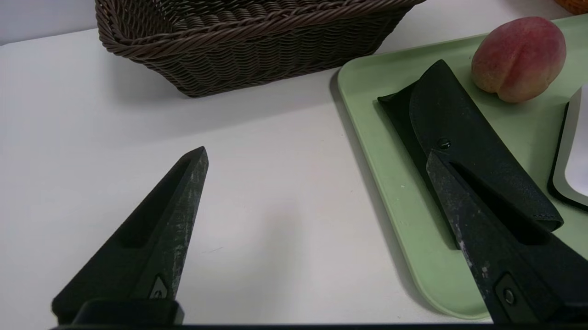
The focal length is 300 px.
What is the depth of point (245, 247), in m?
0.25
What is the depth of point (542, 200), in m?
0.21
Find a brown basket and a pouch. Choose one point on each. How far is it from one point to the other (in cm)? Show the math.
Brown basket: at (239, 41), depth ≈ 24.6 cm
Pouch: at (463, 137), depth ≈ 24.7 cm
Offset in the image plane ≈ 20.5 cm
Depth offset = 24.7 − 24.6 = 0.1 cm
Distance = √(offset in the image plane² + depth offset²) = √(20.5² + 0.1²) = 20.5 cm
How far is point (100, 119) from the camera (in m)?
0.33
